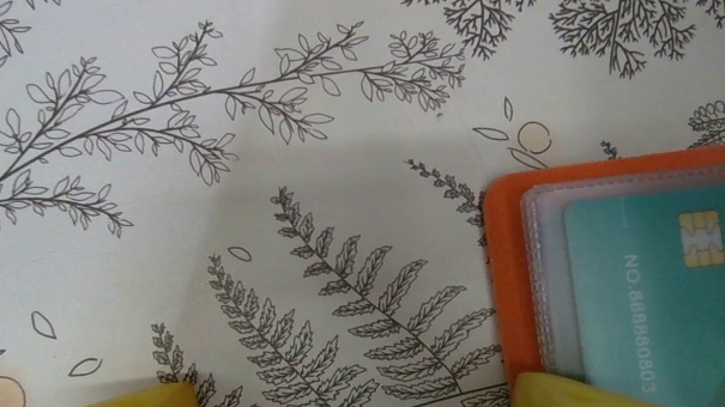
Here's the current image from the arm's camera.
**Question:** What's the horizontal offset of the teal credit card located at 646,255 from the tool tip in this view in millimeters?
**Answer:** 57 to the right

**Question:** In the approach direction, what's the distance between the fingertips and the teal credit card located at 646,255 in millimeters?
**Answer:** 10

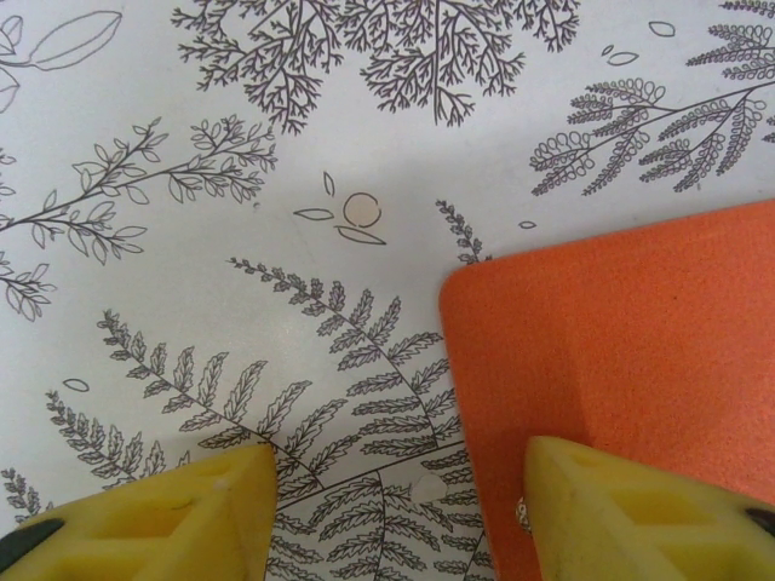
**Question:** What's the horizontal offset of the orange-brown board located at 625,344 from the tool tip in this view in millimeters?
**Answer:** 45 to the right

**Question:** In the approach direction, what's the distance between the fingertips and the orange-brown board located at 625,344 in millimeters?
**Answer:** 10

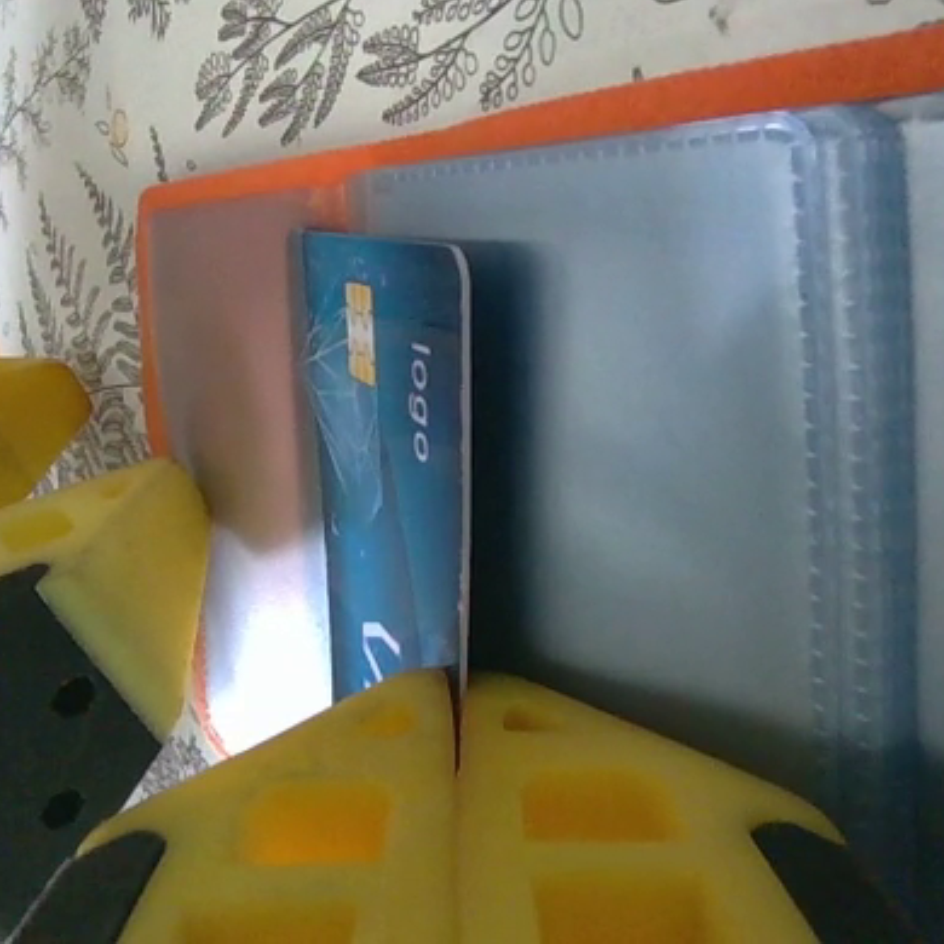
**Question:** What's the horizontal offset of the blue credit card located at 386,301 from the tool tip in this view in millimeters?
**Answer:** 7 to the left

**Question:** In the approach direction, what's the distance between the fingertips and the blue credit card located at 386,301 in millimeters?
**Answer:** 23

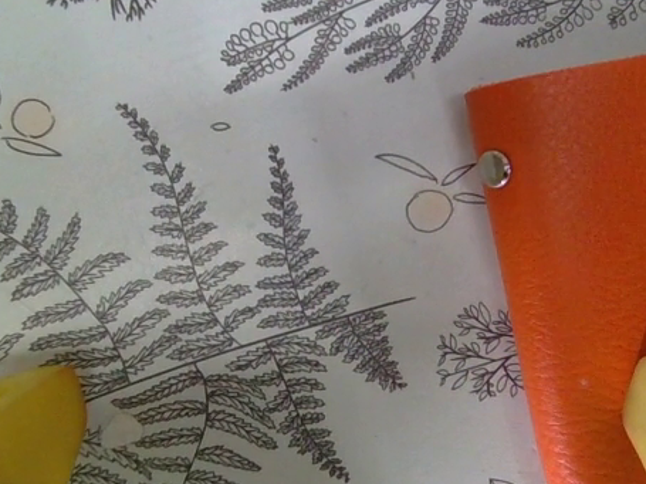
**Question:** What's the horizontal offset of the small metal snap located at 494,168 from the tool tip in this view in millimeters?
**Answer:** 23 to the right

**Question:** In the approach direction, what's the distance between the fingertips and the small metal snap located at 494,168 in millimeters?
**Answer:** 15

